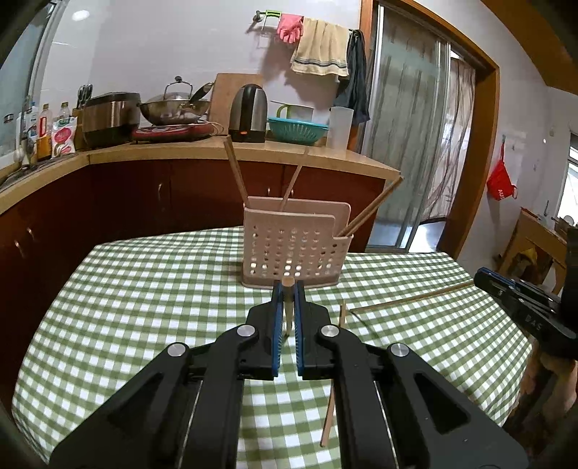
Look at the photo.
So how far away from us is the surface at (158, 91) in this picture?
90 cm

Need depth of the surface at (117, 230) from the camera.
67 cm

Which is nearest the camera out of the surface at (405, 89) and the surface at (174, 334)?
The surface at (174, 334)

How far does the surface at (442, 340) lie from the point of view of this shot?
29 cm

